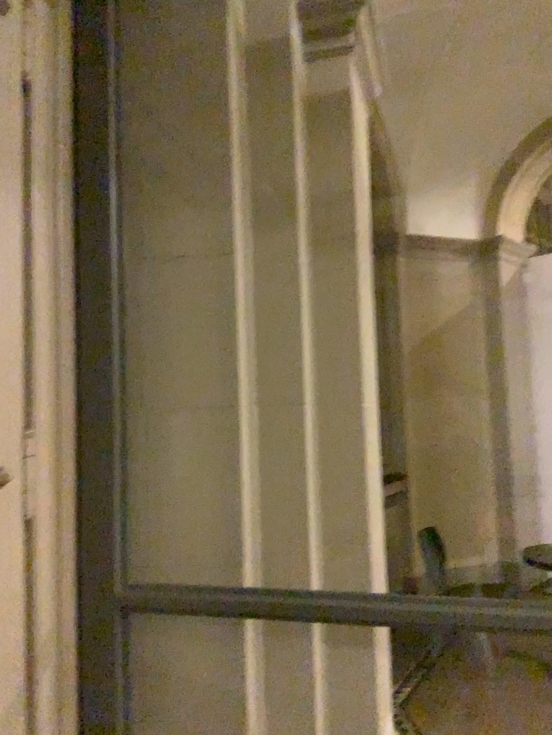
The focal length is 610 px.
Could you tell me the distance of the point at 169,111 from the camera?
210 centimetres

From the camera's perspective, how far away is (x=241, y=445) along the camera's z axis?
2008 millimetres

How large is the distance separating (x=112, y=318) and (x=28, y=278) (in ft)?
0.94

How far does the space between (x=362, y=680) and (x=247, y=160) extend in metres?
1.89

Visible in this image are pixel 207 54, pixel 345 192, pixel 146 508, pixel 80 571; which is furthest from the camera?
pixel 345 192

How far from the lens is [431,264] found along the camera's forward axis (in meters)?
1.63

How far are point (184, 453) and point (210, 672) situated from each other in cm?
69

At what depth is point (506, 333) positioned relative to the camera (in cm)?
157

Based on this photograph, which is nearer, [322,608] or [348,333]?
[322,608]

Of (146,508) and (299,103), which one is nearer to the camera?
(146,508)

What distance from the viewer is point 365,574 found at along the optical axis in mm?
2166

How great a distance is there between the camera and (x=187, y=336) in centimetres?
204

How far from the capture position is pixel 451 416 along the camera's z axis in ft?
5.29

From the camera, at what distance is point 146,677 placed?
195 centimetres

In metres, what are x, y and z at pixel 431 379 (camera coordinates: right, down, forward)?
(0.42, 0.05, 1.64)

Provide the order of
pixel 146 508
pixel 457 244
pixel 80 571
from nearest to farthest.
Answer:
pixel 457 244, pixel 80 571, pixel 146 508

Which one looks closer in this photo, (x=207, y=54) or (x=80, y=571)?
(x=80, y=571)

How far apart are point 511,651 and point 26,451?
11.4ft

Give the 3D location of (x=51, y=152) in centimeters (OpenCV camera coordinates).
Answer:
(-64, -60, 175)

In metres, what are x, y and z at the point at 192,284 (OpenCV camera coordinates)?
(-0.28, -0.25, 2.06)

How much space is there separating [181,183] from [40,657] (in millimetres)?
1492

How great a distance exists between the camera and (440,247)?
5.30ft

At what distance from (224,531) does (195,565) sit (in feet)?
0.47
